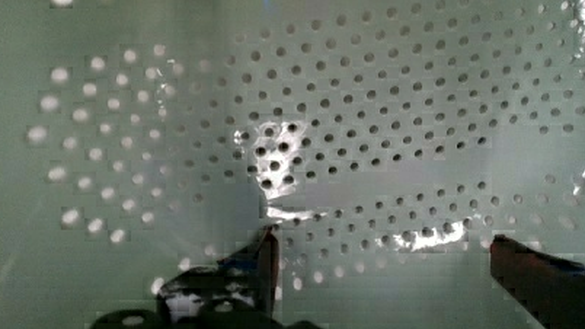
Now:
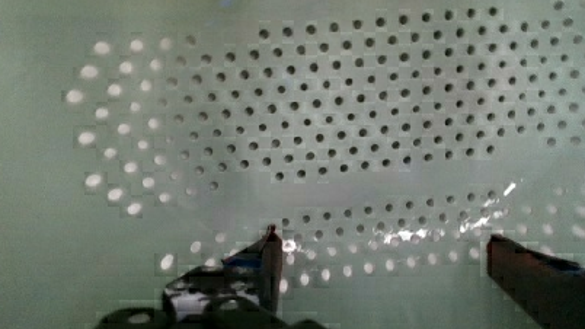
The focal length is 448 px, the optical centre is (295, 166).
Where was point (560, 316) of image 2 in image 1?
on the gripper
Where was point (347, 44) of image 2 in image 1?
out of view
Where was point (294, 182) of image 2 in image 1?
out of view
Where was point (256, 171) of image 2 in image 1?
out of view
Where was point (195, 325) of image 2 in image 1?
on the gripper
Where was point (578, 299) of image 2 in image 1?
on the gripper
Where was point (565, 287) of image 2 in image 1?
on the gripper
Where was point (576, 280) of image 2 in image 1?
on the gripper
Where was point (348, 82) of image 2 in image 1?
out of view
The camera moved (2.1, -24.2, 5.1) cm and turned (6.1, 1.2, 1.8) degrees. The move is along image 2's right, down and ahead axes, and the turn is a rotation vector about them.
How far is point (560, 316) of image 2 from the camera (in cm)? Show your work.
Same point in image 1: it moves with the camera, so can't triangulate
Depth ~ 12.7 cm
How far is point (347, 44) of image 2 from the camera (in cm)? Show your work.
Same point in image 1: out of view, so can't triangulate
Depth ~ 16.9 cm
